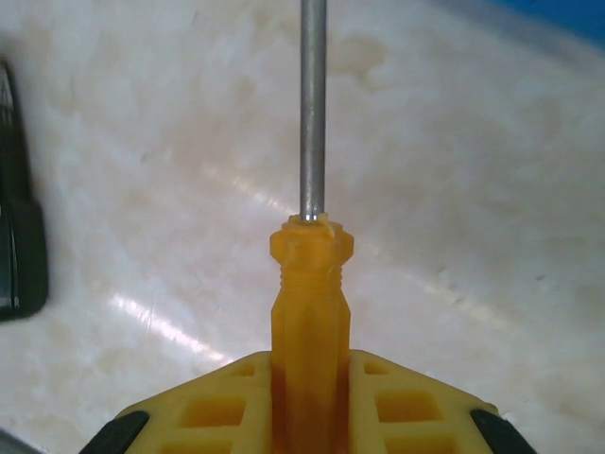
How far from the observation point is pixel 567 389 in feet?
0.631

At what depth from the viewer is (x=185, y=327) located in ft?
0.678

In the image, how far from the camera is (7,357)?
214mm

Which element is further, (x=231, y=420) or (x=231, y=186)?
(x=231, y=186)

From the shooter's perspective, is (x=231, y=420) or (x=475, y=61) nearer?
(x=231, y=420)

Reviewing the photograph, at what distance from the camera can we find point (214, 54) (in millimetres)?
203

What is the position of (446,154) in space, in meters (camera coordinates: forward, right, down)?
(0.195, 0.076, -0.040)

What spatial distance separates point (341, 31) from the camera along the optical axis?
19.8 centimetres

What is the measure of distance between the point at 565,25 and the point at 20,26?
11.67 inches

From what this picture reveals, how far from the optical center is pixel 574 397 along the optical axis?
19.2cm

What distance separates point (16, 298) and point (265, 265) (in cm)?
12.9

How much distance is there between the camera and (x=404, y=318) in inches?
7.79

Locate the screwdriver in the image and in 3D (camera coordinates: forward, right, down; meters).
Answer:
[310,303], at (0.073, 0.002, 0.014)

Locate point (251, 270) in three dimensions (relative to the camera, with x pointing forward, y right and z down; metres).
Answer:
(0.203, -0.028, 0.022)

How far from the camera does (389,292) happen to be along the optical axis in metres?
0.198

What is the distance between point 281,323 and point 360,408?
22 mm

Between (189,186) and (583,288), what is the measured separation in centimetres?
21.6
